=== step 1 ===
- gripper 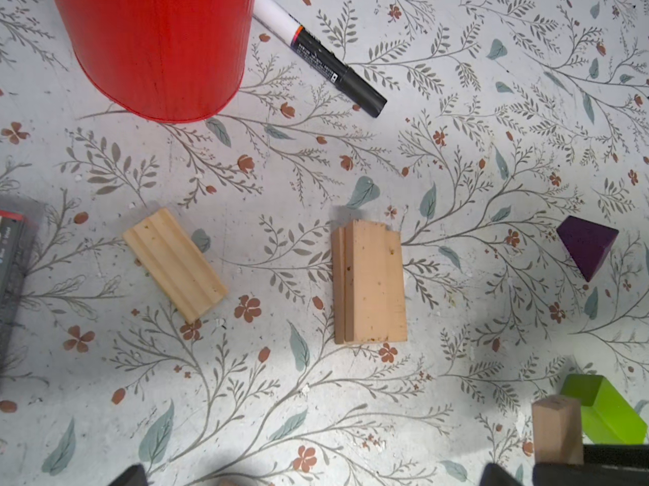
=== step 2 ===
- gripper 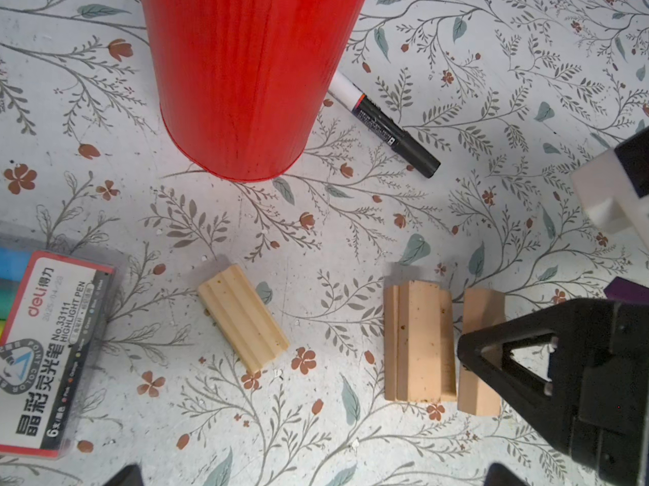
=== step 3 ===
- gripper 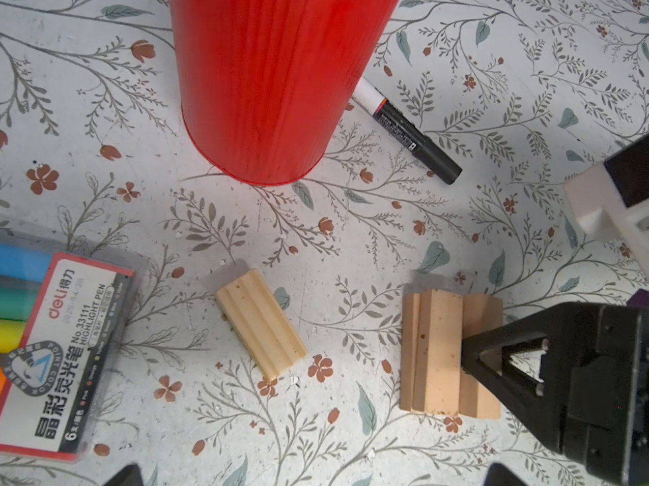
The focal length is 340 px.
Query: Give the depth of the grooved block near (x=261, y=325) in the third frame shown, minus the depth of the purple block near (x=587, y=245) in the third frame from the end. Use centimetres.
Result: -10.8cm.
